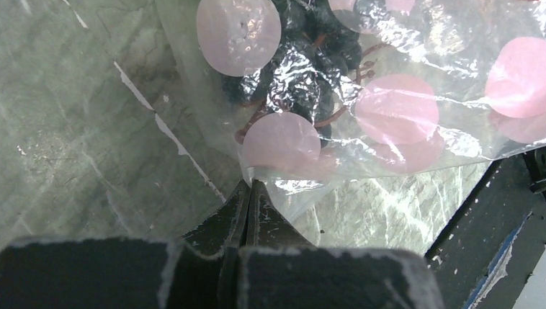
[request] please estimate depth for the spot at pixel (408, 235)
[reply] approximately 22.2 centimeters
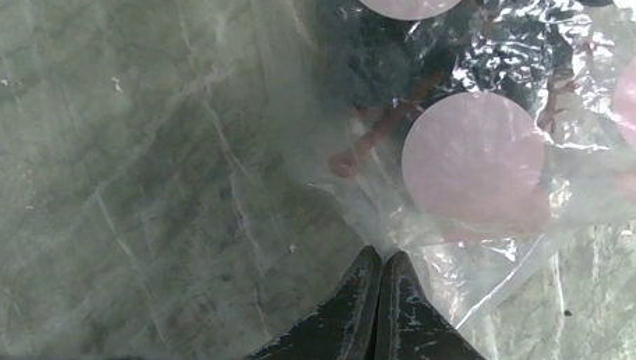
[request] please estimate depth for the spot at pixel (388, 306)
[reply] approximately 10.2 centimeters
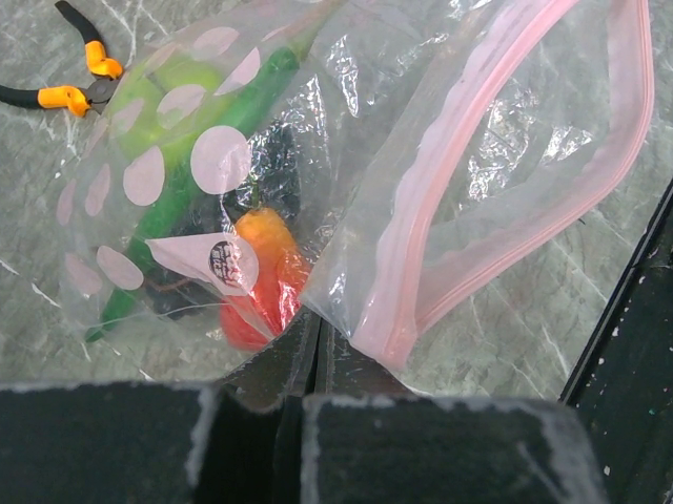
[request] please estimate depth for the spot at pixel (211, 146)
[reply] approximately 17.2 centimeters
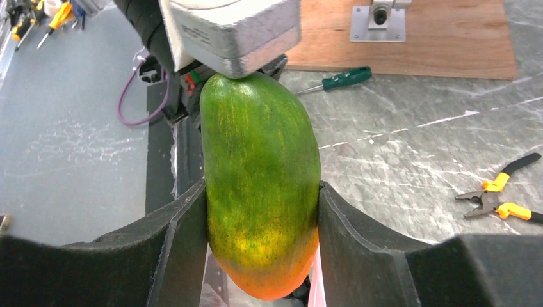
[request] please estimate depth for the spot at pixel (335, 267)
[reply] approximately 9.6 centimeters
